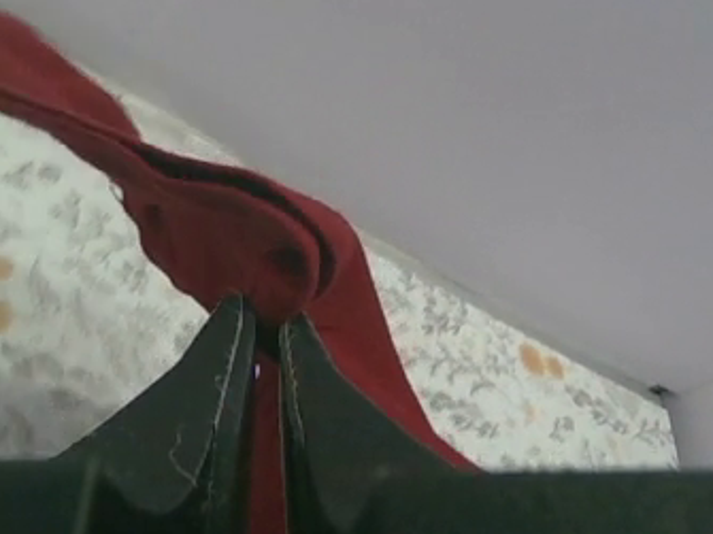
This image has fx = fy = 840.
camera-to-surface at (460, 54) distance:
71.4 cm.
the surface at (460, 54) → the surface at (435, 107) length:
6.3 cm.
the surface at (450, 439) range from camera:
80.5 cm.
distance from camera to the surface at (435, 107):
76.2 cm.
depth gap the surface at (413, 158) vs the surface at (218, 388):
70.9 cm.
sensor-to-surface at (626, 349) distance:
105.2 cm.
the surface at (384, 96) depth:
75.2 cm.
